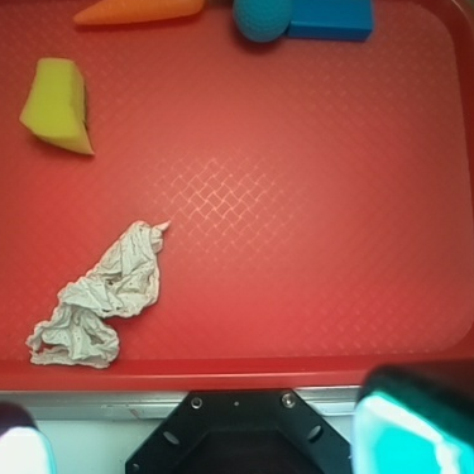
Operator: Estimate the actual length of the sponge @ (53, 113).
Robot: 5.8 cm
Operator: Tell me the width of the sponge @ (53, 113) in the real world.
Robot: 4.0 cm
